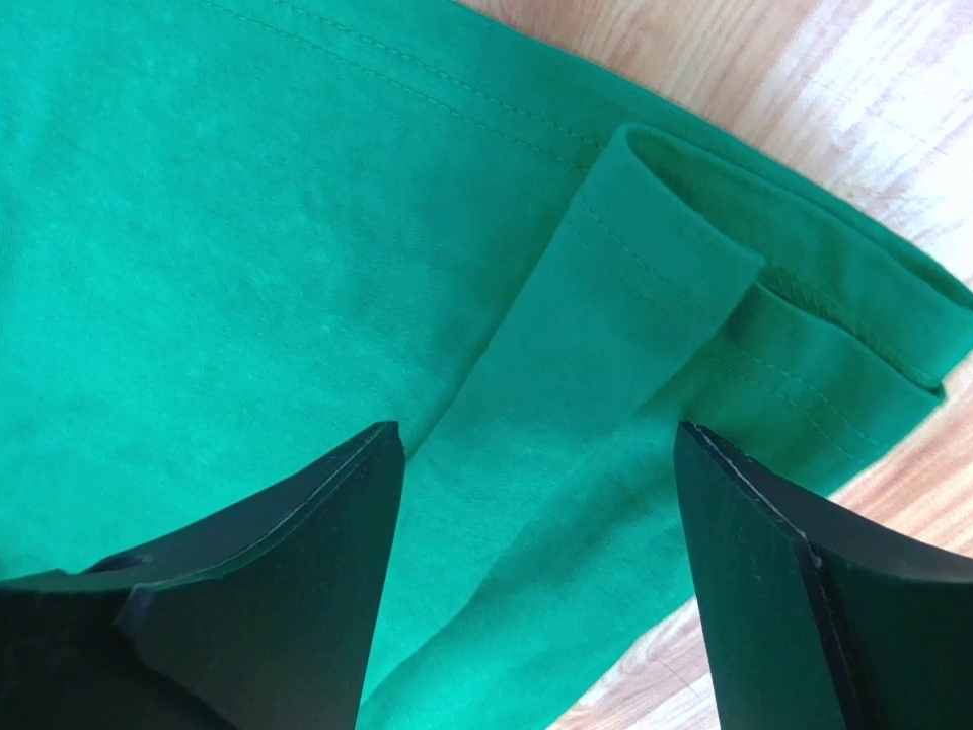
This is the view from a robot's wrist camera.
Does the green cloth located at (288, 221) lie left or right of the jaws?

left

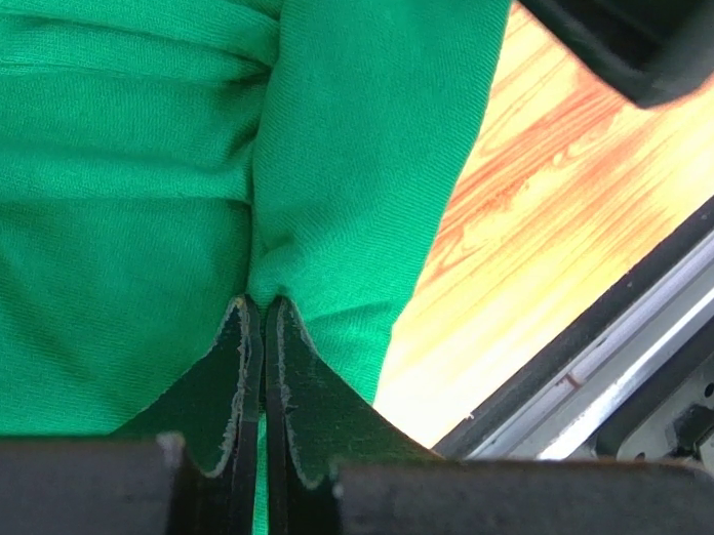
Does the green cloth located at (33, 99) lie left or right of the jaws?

left

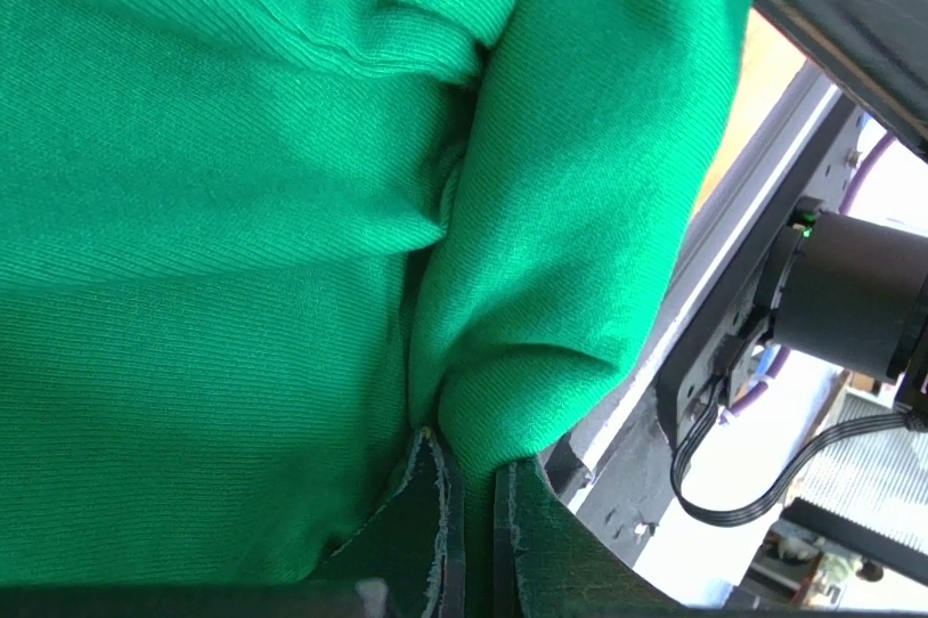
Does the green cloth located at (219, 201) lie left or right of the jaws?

left

